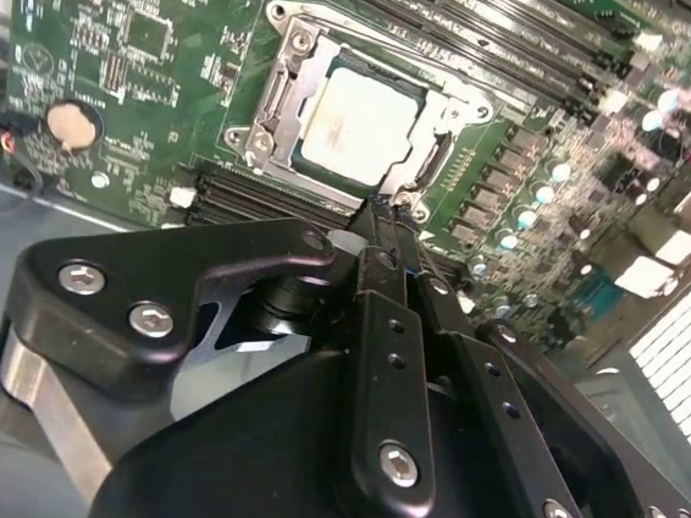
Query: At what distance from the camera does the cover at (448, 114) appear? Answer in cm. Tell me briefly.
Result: I'd say 20.3 cm.
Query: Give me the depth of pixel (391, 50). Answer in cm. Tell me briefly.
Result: It's roughly 19.3 cm from the lens.
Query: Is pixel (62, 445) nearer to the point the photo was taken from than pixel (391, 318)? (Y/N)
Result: Y.
